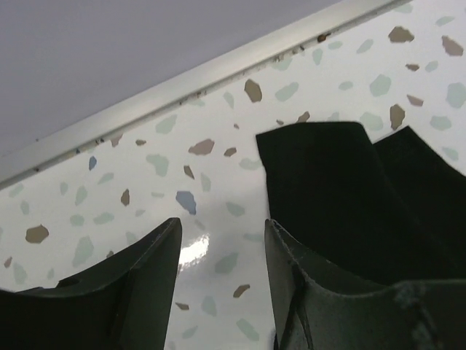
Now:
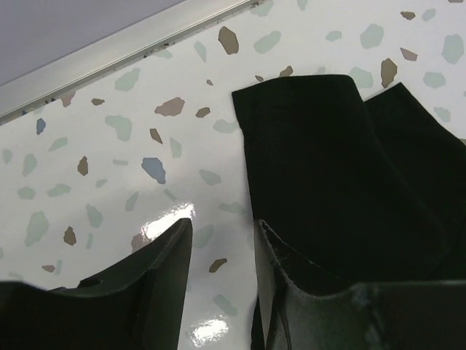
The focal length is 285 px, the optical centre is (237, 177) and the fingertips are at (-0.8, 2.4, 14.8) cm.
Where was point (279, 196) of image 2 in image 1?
[298, 228]
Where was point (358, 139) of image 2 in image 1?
[369, 177]
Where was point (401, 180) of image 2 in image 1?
[412, 215]
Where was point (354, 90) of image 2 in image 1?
[364, 134]
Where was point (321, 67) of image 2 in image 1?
[335, 112]
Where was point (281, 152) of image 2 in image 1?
[300, 188]
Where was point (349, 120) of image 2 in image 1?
[360, 160]
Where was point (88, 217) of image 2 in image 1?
[127, 243]
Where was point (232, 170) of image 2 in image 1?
[255, 204]
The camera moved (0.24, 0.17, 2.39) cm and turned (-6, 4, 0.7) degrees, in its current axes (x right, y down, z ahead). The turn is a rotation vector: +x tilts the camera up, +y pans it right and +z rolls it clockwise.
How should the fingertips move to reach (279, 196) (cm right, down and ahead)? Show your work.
In image 1: (298, 228)
Lens distortion: small
Corrected for the turn = (298, 228) rotated by (6, -4, -0.7) degrees = (277, 197)
Shift in x = 277 - 279 = -2 px, too small to triangulate
Depth: about 19.4 cm
Right of the camera = (x - centre x) * depth / focal length = (279 - 237) * 19.4 / 285 = 2.9 cm
Down from the camera = (y - centre y) * depth / focal length = (196 - 177) * 19.4 / 285 = 1.3 cm
Offset = (right, down, depth) - fingertips = (2.9, 1.3, 19.4) - (-0.8, 2.4, 14.8) = (3.7, -1.1, 4.6) cm
Between the fingers? no
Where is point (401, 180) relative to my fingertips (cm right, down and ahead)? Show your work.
In image 1: (412, 215)
Lens distortion: small
Corrected for the turn = (412, 215) rotated by (6, -4, -0.7) degrees = (385, 182)
Shift in x = 385 - 401 = -16 px
Pixels from centre = 385 - 237 = 148 px
Depth = (focal length * move right - pixels from centre * move ahead) / shift = (285 * 0.24 - 148 * 2.39) / (-16) = (68.4 - 353.72) / (-16) = -285.32 / (-16) = 17.8 cm
Right of the camera = (x - centre x) * depth / focal length = (401 - 237) * 17.8 / 285 = 10.2 cm
Down from the camera = (y - centre y) * depth / focal length = (180 - 177) * 17.8 / 285 = 0.2 cm
Offset = (right, down, depth) - fingertips = (10.2, 0.2, 17.8) - (-0.8, 2.4, 14.8) = (11.0, -2.2, 3.0) cm
Between the fingers? no
